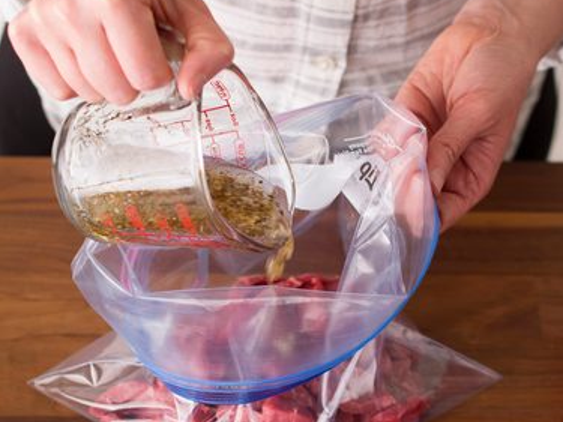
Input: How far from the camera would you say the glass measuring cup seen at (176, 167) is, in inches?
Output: About 31.8in.
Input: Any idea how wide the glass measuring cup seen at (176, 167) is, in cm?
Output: About 10.1cm.
